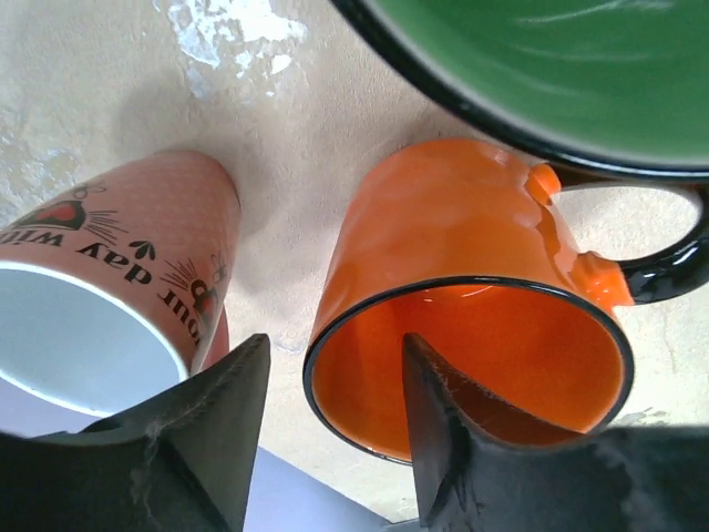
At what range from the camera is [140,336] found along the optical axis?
0.461ft

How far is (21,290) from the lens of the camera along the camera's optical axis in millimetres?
126

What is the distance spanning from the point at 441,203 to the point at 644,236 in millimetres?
115

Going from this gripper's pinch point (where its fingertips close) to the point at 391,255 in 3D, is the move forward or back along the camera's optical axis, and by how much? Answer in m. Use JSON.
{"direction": "back", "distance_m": 0.040}

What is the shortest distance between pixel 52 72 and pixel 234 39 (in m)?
0.074

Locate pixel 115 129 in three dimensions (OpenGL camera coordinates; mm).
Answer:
(-99, 57, -173)

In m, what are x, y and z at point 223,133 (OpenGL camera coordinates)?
(-0.054, 0.054, -0.169)

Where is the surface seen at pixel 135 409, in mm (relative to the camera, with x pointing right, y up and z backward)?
(-43, -27, -82)

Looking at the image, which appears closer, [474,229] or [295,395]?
[474,229]

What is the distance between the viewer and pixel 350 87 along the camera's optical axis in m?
0.153

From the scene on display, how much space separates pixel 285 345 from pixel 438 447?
0.175 metres

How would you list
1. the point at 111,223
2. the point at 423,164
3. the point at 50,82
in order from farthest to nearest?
the point at 50,82 → the point at 423,164 → the point at 111,223

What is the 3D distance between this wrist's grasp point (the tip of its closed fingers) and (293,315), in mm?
89

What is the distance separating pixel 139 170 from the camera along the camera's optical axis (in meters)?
0.150

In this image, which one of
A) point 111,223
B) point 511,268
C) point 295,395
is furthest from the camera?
point 295,395

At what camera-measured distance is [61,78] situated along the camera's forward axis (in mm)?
161

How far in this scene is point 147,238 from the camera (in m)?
0.121

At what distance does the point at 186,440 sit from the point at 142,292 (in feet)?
0.172

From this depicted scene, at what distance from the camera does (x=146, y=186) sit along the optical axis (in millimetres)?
140

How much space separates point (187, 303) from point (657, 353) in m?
0.231

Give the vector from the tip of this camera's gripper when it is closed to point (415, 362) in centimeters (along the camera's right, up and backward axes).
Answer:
(2.3, 0.0, 3.4)

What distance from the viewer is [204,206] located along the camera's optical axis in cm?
15.2

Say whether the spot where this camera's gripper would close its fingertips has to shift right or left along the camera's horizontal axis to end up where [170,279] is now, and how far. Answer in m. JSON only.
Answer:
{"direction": "left", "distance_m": 0.045}

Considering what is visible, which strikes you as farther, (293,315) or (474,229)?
(293,315)

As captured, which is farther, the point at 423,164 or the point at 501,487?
the point at 423,164

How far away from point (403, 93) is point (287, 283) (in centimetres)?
10.9

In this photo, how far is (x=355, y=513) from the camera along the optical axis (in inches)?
16.20
